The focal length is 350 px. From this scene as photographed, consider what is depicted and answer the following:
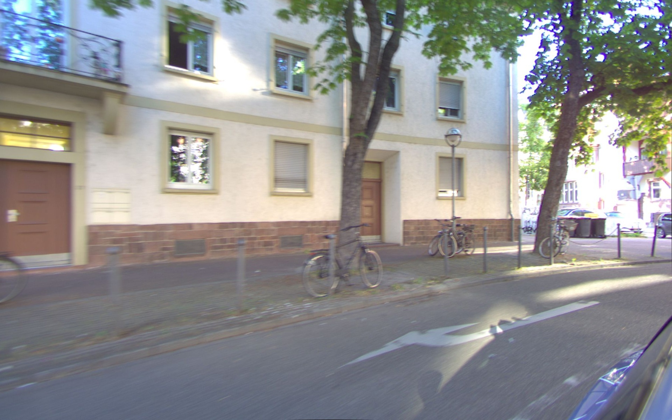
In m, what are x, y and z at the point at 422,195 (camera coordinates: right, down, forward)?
(3.47, -0.39, 13.28)

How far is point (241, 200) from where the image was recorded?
10028 millimetres

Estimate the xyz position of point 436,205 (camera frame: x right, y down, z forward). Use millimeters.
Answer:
(4098, -16, 13508)

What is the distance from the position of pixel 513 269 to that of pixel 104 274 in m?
9.05

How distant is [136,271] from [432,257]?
24.5 feet

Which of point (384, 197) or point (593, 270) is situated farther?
point (384, 197)

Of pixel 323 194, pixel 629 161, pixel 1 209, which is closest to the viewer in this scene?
pixel 1 209

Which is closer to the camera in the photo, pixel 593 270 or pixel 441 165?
pixel 593 270

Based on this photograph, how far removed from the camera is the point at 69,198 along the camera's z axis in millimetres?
7868

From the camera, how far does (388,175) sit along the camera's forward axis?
13.2 metres

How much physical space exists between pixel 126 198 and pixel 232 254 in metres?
2.99

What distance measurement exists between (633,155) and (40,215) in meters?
47.9

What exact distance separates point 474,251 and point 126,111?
1030cm

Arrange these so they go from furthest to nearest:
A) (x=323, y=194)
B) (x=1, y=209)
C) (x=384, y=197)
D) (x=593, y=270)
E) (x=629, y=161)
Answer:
(x=629, y=161) → (x=384, y=197) → (x=323, y=194) → (x=593, y=270) → (x=1, y=209)

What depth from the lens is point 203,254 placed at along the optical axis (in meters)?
9.33

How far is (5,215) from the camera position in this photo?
7.18m

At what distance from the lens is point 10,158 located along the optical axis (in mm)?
7204

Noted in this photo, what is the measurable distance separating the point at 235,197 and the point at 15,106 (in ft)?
16.3

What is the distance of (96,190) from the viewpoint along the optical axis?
7971 millimetres

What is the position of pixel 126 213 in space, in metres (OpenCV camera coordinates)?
(-4.94, 0.17, 8.36)

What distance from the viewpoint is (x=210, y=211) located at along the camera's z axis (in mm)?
9543

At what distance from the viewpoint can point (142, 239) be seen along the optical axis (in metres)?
8.50
